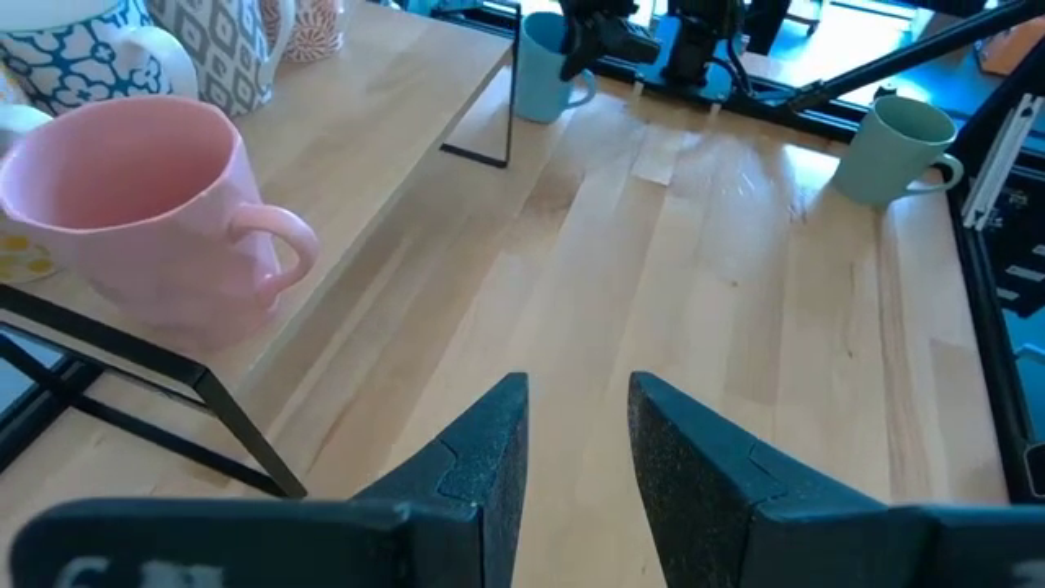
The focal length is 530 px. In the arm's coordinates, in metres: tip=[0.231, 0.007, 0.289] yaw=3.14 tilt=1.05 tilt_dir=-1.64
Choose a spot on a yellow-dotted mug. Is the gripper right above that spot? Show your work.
Yellow-dotted mug: at (26, 263)
Spot straight below the gripper: below the image
Gap right in the image ≈ -0.260 m
Gap up in the image ≈ 0.136 m
Image right, in the arm's axes = (cos(yaw), sin(yaw)) = (cos(3.14), sin(3.14)) = (-1.000, 0.002)
Image up, in the arm's axes = (-sin(yaw), cos(yaw)) = (-0.002, -1.000)
Move = gap right × image right + gap up × image up = -0.260 × (-1.000, 0.002) + 0.136 × (-0.002, -1.000) = (0.260, -0.137) m
Goal = tip + move = (0.231, 0.007) + (0.260, -0.137) = (0.491, -0.130) m
Distance to move = √(0.260² + (-0.137)²) = 0.294 m
Lined up (within 0.02 m)? 0.294 ≥ 0.02, so no
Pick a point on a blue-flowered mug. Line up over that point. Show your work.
Blue-flowered mug: at (85, 49)
Spot straight below the gripper: below the image
Gap right in the image ≈ -0.231 m
Gap up in the image ≈ 0.215 m
Image right, in the arm's axes = (cos(yaw), sin(yaw)) = (cos(3.14), sin(3.14)) = (-1.000, 0.002)
Image up, in the arm's axes = (-sin(yaw), cos(yaw)) = (-0.002, -1.000)
Move = gap right × image right + gap up × image up = -0.231 × (-1.000, 0.002) + 0.215 × (-0.002, -1.000) = (0.231, -0.215) m
Goal = tip + move = (0.231, 0.007) + (0.231, -0.215) = (0.462, -0.208) m
Distance to move = √(0.231² + (-0.215)²) = 0.316 m
Lined up before the move (within 0.02 m)? 0.316 ≥ 0.02, so no
